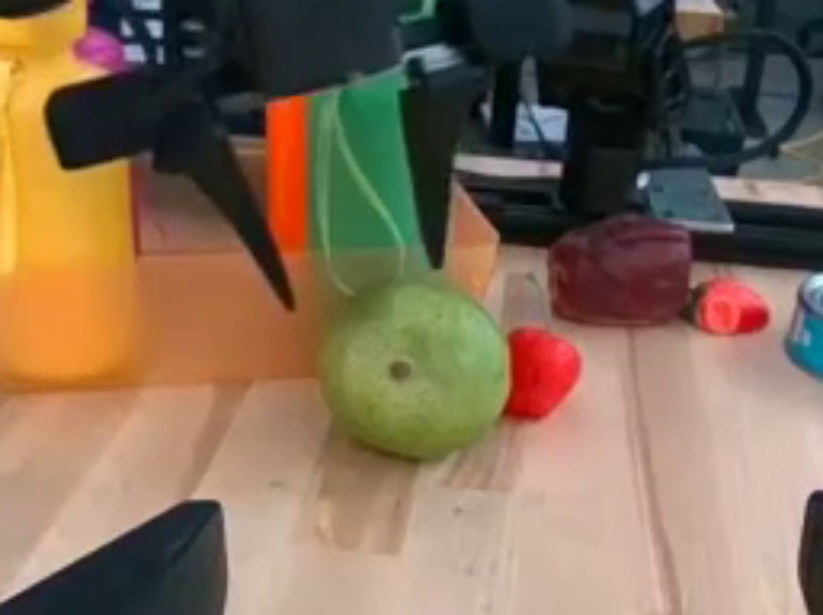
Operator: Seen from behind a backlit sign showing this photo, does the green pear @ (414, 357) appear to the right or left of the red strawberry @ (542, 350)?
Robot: Right.
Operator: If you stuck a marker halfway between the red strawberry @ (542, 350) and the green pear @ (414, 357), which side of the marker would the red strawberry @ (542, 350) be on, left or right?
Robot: Right.
